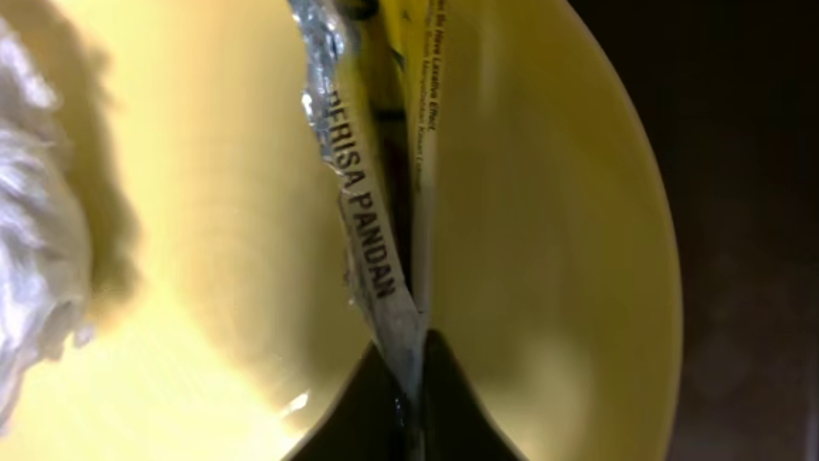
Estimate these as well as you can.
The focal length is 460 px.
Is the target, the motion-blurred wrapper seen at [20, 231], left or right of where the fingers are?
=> left
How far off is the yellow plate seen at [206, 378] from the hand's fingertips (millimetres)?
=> 49 mm
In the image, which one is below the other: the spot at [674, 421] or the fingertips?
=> the spot at [674, 421]
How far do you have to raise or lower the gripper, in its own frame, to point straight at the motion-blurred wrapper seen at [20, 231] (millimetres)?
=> up 29 mm
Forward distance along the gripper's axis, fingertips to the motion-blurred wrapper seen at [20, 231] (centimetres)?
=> 0.6 cm
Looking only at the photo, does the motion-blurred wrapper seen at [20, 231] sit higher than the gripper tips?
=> yes
